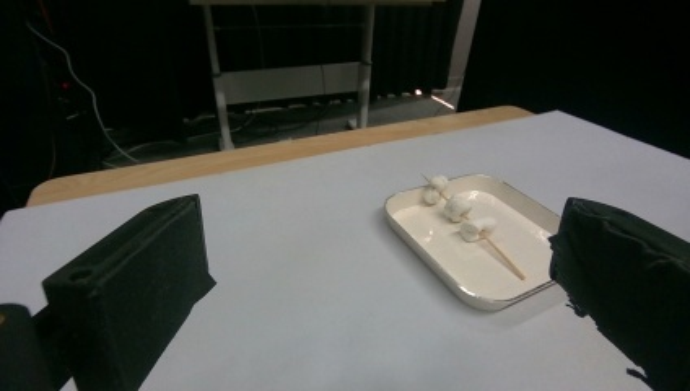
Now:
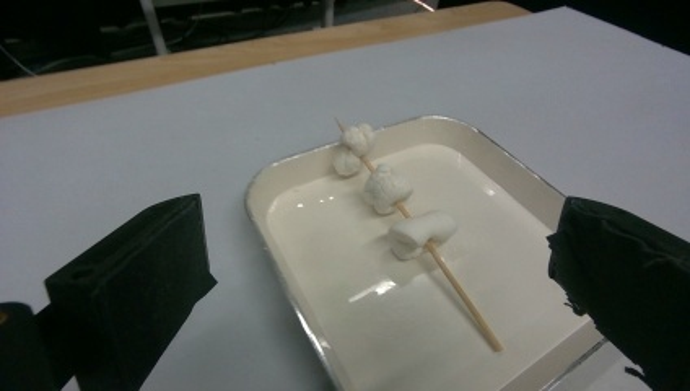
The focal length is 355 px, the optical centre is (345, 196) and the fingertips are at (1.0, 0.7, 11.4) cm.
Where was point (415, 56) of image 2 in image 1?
[458, 141]
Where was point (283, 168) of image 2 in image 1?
[399, 197]
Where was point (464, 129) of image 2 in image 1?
[496, 182]
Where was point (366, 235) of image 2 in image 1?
[448, 231]
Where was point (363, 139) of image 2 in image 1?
[442, 182]
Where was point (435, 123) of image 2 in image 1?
[479, 178]
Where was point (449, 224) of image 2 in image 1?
[493, 222]
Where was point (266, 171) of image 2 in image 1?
[391, 197]
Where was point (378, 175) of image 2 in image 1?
[453, 199]
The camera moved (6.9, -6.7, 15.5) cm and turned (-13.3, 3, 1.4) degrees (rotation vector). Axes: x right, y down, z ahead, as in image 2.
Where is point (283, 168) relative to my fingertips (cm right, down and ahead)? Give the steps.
Match in image 1: (399, 197)
Lens distortion: small
Corrected for the turn = (399, 197) rotated by (13.3, -3, -1.4) degrees = (380, 112)
Shift in x = 380 - 283 = 97 px
Pixels from centre = 380 - 345 = 35 px
Depth = (focal length · move right - pixels from centre · move ahead) / shift = (355 · 6.9 - 35 · 15.5) / 97 = (2449.5 - 542.5) / 97 = 1907 / 97 = 19.7 cm
Right of the camera = (x - centre x) · depth / focal length = (283 - 345) · 19.7 / 355 = -3.4 cm
Down from the camera = (y - centre y) · depth / focal length = (168 - 196) · 19.7 / 355 = -1.6 cm
Offset = (right, down, depth) - fingertips = (-3.4, -1.6, 19.7) - (1.0, 0.7, 11.4) = (-4.4, -2.3, 8.3) cm
Between the fingers? no
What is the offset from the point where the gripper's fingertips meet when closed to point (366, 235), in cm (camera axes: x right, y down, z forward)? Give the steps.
Match in image 1: (448, 231)
Lens distortion: small
Corrected for the turn = (448, 231) rotated by (13.3, -3, -1.4) degrees = (428, 146)
Shift in y = 146 - 235 = -89 px
Pixels from centre = 146 - 196 = -50 px
Depth = (focal length · move down - pixels from centre · move ahead) / shift = (355 · (-6.7) - (-50) · 15.5) / (-89) = (-2378.5 - (-775)) / (-89) = -1603.5 / (-89) = 18.0 cm
Right of the camera = (x - centre x) · depth / focal length = (366 - 345) · 18.0 / 355 = 1.1 cm
Down from the camera = (y - centre y) · depth / focal length = (235 - 196) · 18.0 / 355 = 2.0 cm
Offset = (right, down, depth) - fingertips = (1.1, 2.0, 18.0) - (1.0, 0.7, 11.4) = (0.1, 1.3, 6.6) cm
Between the fingers? no
